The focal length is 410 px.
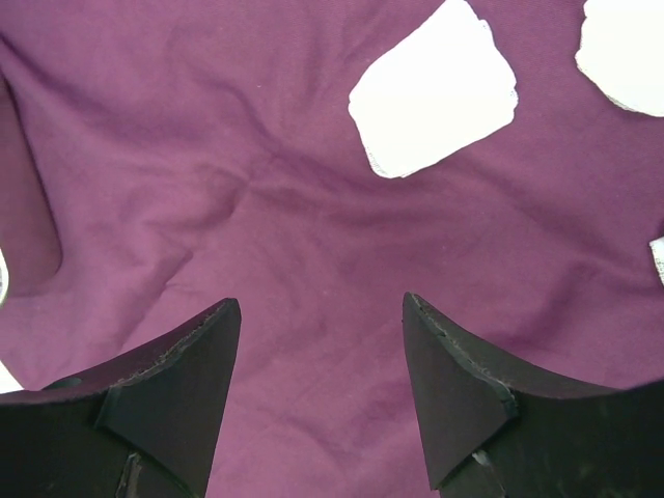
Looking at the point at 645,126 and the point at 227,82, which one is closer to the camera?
the point at 645,126

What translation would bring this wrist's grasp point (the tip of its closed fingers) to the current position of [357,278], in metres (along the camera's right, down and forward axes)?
(0.018, -0.004, 0.082)

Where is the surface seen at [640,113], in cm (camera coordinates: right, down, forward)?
(13.7, -6.2, 18.1)

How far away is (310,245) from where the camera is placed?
23.3 centimetres

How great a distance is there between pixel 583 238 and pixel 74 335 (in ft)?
1.074

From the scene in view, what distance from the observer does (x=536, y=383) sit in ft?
0.232

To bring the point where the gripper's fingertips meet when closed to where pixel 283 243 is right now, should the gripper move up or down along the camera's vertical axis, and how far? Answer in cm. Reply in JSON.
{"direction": "up", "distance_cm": 2.4}

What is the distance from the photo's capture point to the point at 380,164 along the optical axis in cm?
19.9

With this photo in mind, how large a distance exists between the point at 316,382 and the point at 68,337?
0.185 m

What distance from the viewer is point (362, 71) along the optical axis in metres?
0.203

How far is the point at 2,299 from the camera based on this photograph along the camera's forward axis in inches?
9.41

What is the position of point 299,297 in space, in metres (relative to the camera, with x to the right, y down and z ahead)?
(-0.020, 0.027, 0.243)

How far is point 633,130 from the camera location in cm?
18.3

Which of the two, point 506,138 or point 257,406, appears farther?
point 257,406

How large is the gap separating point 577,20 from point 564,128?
0.149 feet

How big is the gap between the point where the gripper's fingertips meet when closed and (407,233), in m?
0.086

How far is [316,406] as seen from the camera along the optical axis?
25.6cm

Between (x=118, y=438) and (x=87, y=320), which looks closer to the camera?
(x=118, y=438)

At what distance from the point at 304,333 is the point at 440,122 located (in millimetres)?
140

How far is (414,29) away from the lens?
0.193m

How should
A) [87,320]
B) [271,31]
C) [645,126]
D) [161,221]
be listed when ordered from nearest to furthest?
[645,126]
[271,31]
[161,221]
[87,320]

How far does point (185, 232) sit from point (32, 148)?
4.74 inches

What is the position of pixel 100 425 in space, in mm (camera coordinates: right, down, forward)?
(-35, 26, 61)

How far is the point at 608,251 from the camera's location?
195mm

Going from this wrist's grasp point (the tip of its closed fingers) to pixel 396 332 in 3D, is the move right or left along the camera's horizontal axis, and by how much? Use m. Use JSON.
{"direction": "right", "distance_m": 0.041}

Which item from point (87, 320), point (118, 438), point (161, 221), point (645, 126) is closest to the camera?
point (118, 438)

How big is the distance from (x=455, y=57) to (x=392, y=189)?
0.067m
